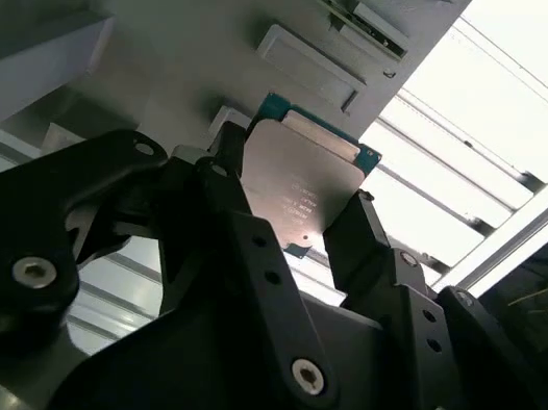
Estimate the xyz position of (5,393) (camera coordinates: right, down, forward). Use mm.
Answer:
(-35, 24, 52)

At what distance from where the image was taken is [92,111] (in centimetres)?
21.8

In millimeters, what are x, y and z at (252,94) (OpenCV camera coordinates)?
(-11, -59, 219)

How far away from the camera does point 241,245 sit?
3.23 inches

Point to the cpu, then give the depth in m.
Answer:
(303,182), 0.140 m

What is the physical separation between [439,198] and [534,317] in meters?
1.45

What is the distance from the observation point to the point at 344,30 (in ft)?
0.59

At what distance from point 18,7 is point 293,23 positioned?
13.7 centimetres

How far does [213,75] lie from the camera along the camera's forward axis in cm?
21.5

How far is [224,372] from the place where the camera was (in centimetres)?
6.7

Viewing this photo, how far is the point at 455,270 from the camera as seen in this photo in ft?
0.95

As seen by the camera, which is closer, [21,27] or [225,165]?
[225,165]

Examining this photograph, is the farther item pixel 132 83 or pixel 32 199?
pixel 132 83

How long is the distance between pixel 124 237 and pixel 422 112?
186mm

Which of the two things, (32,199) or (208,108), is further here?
(208,108)

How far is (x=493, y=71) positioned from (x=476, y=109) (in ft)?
0.07

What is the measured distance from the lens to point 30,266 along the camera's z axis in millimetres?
63

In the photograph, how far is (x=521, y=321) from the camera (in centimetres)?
142.8
